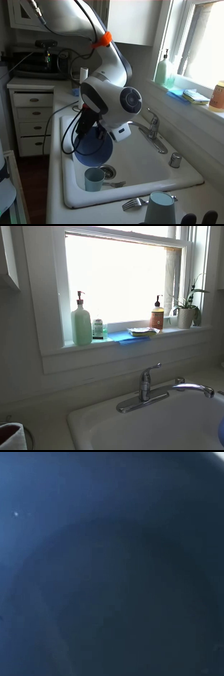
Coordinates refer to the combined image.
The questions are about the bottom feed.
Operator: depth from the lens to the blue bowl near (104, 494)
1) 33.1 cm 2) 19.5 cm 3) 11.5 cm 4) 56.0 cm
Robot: 2
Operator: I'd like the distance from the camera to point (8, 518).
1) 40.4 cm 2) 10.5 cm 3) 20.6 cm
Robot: 3
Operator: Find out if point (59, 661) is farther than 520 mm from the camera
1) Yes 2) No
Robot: 2
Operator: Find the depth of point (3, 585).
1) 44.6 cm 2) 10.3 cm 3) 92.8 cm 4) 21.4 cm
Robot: 4
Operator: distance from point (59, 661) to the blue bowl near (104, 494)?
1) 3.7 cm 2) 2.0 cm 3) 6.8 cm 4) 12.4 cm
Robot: 3
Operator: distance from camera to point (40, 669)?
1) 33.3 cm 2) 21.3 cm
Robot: 2
